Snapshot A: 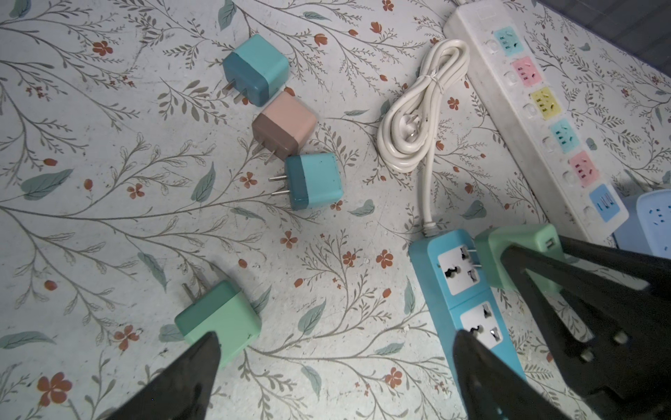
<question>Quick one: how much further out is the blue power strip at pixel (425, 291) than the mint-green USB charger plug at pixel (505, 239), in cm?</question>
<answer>approx. 5.7 centimeters</answer>
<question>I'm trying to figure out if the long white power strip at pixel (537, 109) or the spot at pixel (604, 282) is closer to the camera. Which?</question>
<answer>the spot at pixel (604, 282)</answer>
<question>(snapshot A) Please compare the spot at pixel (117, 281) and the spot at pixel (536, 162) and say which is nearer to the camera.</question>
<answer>the spot at pixel (117, 281)</answer>
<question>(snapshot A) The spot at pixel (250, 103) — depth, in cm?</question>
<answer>approx. 22.9 centimeters</answer>
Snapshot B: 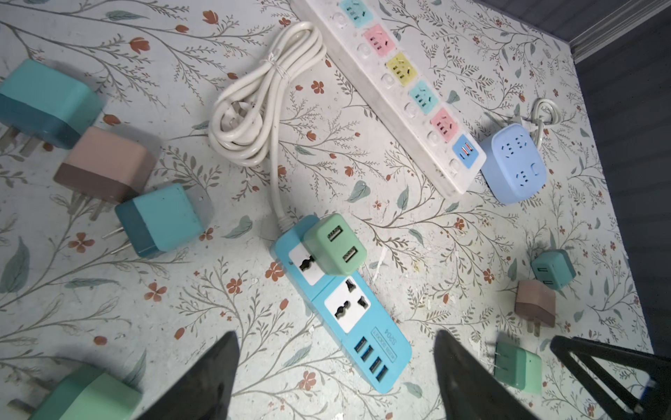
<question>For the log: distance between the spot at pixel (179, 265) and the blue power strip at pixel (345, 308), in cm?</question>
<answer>approx. 14.5 centimeters</answer>
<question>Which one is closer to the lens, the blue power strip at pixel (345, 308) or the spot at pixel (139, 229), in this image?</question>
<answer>the spot at pixel (139, 229)</answer>
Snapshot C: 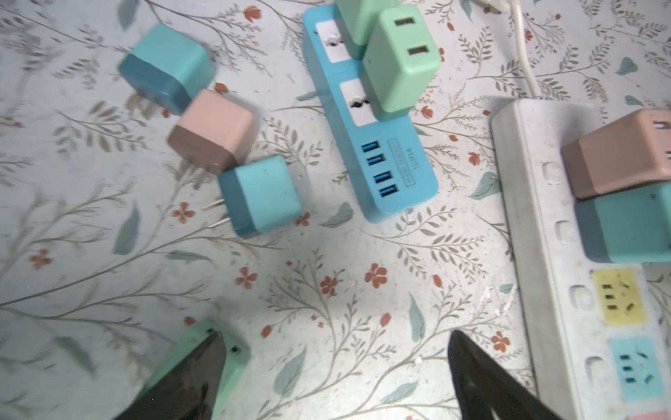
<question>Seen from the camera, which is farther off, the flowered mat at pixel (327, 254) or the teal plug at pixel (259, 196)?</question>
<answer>the flowered mat</answer>
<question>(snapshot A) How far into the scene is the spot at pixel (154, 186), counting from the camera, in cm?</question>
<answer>approx. 19.6 centimeters</answer>
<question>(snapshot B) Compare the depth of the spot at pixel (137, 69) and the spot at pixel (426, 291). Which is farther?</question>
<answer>the spot at pixel (426, 291)</answer>
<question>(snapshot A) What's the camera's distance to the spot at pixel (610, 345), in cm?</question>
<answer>approx. 12.3 centimeters</answer>
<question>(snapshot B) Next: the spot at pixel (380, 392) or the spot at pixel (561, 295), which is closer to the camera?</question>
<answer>the spot at pixel (380, 392)</answer>
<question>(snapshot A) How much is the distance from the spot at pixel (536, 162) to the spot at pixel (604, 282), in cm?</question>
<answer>approx. 19.0 centimeters</answer>
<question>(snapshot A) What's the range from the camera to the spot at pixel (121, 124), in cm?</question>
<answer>approx. 20.0 centimeters</answer>
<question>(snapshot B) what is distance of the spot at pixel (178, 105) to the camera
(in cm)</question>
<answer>approx. 22.0 centimeters</answer>
